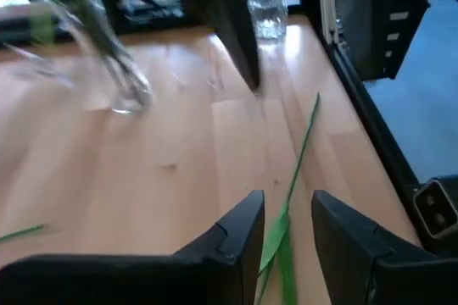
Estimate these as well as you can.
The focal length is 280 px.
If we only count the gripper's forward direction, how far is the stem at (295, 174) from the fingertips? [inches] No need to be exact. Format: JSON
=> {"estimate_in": 7}
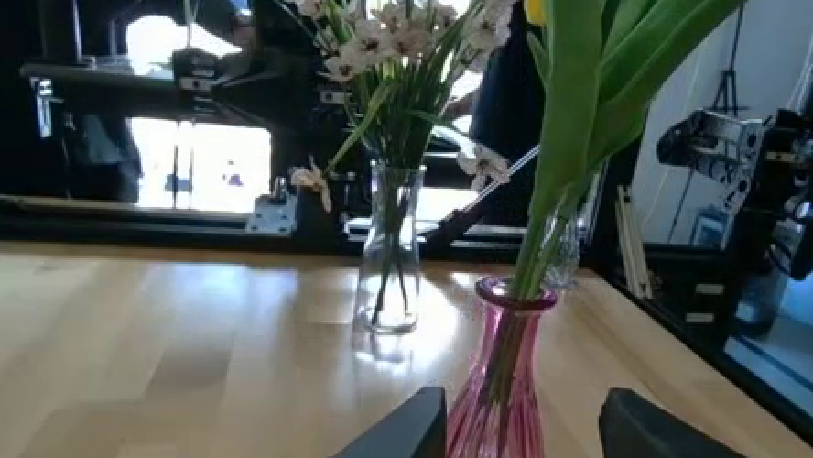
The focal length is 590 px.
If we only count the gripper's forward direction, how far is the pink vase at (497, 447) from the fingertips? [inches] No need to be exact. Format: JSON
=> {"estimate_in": 5}
